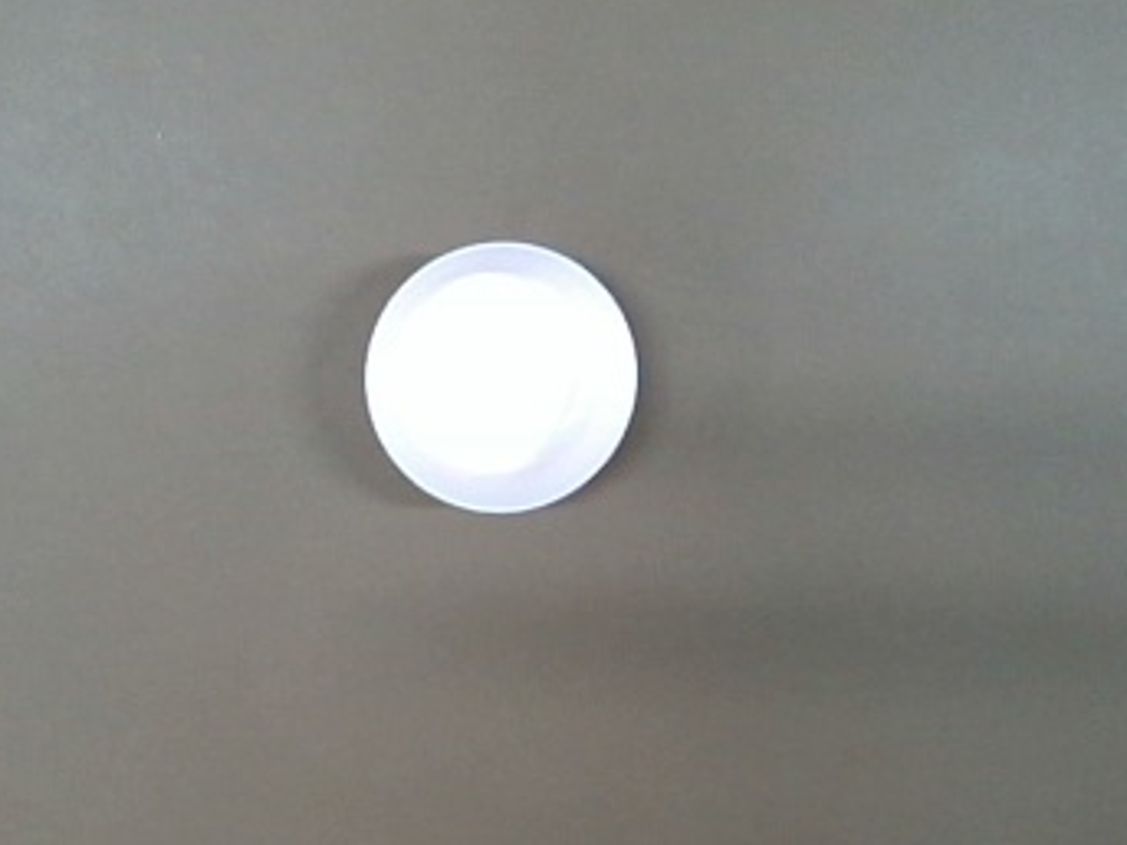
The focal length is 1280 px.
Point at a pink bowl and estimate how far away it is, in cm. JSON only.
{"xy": [501, 376], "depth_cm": 59.9}
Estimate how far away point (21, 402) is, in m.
0.606
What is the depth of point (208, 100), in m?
0.584
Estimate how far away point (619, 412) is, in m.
0.586
